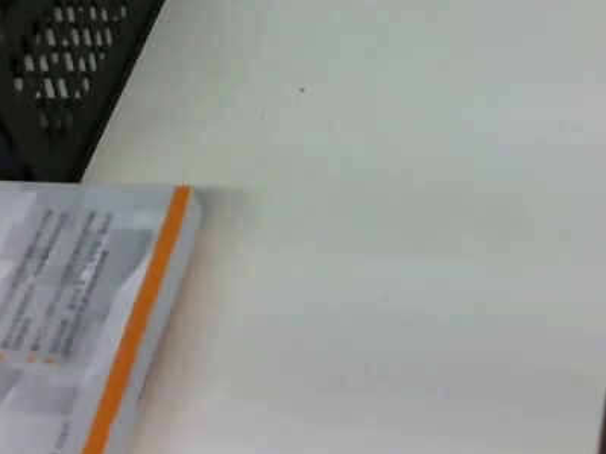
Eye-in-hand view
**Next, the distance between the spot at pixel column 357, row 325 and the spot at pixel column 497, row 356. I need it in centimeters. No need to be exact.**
approx. 6 cm

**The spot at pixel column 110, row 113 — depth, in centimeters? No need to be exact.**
approx. 51 cm

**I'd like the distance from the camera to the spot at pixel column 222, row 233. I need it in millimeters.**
approx. 440 mm

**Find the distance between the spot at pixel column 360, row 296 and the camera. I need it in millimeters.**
approx. 404 mm

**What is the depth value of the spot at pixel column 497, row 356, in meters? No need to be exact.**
approx. 0.37 m

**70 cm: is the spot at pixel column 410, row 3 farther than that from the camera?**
no

